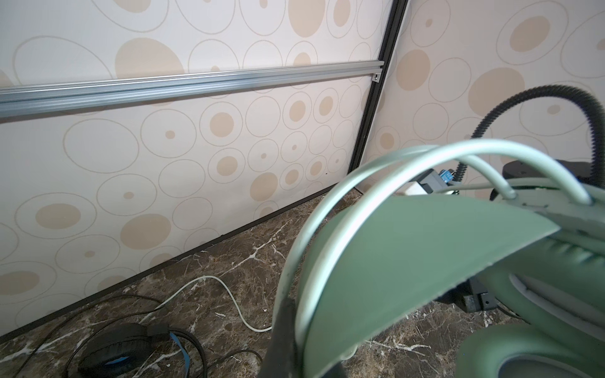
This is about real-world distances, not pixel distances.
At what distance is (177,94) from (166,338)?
17.50 inches

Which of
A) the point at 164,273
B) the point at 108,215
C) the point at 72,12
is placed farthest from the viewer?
the point at 164,273

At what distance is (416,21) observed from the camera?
0.606 metres

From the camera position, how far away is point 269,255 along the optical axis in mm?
622

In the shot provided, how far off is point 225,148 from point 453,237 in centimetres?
54.4

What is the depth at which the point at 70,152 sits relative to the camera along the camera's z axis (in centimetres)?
36.8

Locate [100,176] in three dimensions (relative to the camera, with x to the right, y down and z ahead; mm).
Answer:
(-390, -23, 414)

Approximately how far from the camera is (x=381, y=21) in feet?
2.057

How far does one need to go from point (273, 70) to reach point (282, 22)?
9.3cm

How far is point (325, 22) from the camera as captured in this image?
52.2 centimetres

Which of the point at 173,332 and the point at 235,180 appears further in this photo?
the point at 235,180

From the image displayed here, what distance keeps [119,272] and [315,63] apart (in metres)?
0.718

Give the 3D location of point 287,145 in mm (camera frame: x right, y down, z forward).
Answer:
(-38, -128, 664)

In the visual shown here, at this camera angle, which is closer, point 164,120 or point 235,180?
point 164,120

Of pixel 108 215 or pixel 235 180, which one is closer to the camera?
pixel 108 215

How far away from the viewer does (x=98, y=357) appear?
347 millimetres

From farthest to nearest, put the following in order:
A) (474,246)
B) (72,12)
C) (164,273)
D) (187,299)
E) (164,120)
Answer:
(164,273) → (187,299) → (164,120) → (72,12) → (474,246)

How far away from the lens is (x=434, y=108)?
63.3 cm

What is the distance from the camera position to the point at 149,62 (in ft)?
1.207

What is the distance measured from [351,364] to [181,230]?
1.710 ft

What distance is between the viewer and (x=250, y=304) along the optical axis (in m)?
0.518

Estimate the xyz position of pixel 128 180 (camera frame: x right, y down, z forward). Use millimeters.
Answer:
(-364, -16, 448)

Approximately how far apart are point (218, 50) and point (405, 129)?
606mm
